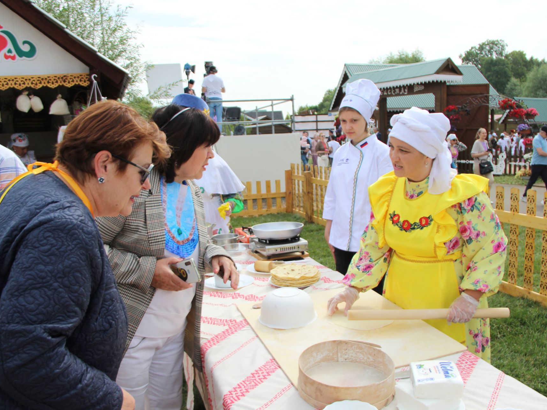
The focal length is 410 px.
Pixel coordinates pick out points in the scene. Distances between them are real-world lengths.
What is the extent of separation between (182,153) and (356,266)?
1.00m

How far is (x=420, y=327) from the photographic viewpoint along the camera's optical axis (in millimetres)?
1707

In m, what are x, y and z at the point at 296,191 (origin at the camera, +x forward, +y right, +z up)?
(9.15, 0.51, 0.31)

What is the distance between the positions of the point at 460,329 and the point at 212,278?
5.16 ft

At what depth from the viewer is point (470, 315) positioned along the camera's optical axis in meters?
1.68

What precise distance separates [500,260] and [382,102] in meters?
13.4

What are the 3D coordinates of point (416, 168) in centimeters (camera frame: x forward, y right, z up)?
(187, 66, 17)

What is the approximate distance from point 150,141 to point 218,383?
93 cm

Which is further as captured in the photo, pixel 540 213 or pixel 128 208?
pixel 540 213

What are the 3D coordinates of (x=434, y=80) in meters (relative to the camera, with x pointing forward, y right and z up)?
(13.21, 5.25, 4.05)

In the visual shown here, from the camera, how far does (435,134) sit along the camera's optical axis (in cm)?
180

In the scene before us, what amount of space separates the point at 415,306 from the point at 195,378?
1.45 metres

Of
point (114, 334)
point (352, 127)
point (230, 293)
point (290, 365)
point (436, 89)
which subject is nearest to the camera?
point (114, 334)

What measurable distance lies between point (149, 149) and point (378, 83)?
14810 mm

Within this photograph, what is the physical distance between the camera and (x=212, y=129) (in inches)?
75.9

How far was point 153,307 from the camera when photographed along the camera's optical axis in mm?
1769

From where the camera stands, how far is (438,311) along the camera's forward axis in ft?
5.37

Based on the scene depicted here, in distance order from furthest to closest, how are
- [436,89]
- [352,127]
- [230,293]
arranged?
[436,89], [352,127], [230,293]

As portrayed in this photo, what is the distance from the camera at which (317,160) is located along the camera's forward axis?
17.3 meters

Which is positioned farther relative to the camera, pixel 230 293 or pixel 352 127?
pixel 352 127

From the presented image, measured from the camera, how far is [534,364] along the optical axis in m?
3.09

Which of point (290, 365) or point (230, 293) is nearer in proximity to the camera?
point (290, 365)

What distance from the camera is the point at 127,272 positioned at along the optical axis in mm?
1641
